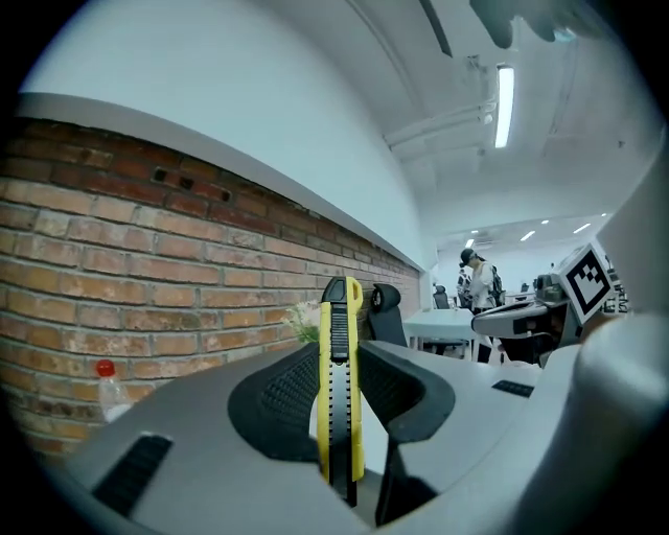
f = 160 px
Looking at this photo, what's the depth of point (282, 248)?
That's 52.1 centimetres.

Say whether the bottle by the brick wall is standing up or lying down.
The bottle is standing upright.

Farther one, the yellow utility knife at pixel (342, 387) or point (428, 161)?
I think point (428, 161).

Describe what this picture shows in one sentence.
A gripper with dark fingers holds a yellow and black utility knife in a bright room with a brick wall, a red-capped bottle, and a person standing in the background.

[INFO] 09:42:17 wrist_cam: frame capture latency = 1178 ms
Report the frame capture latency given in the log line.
The frame capture latency is 1178 ms.

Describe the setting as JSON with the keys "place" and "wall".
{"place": "indoor room with desks and ceiling lights", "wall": "brick below, smooth white above"}

